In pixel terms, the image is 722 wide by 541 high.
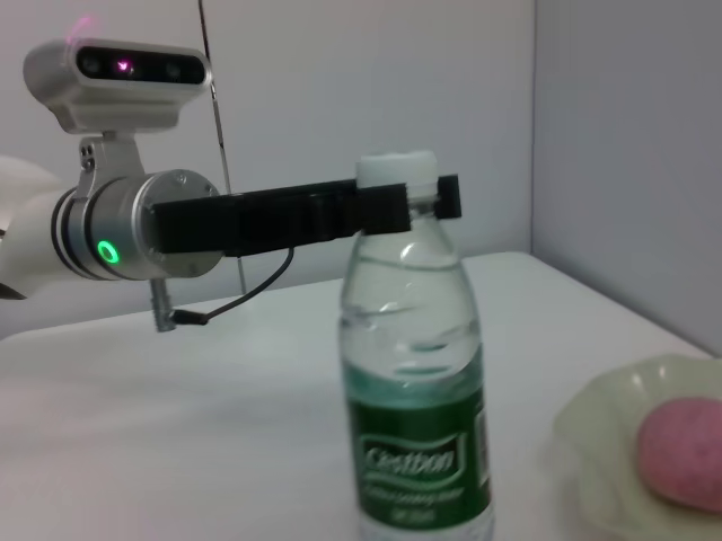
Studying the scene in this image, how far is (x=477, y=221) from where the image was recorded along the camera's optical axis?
33.48 inches

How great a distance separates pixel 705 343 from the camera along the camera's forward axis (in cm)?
57.8

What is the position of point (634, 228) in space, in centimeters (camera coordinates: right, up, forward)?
(25.4, 4.2, 65.9)

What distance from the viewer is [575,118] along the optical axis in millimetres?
728

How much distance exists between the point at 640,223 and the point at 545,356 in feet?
0.561

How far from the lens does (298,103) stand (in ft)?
2.422

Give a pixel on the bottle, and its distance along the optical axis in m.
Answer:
[417, 373], 0.276 m

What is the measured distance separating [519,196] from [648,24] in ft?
0.969

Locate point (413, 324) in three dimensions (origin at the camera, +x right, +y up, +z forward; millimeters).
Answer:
(18, -21, 276)

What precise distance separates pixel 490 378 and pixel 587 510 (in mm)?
230

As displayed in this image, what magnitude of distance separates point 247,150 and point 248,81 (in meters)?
0.072

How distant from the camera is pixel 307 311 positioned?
70.8 cm

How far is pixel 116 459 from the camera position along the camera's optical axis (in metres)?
0.481

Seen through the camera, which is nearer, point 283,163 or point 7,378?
point 7,378

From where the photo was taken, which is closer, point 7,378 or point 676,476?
point 676,476

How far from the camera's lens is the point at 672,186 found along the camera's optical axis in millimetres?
593

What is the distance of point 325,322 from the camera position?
67.7cm

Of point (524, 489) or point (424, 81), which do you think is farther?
point (424, 81)
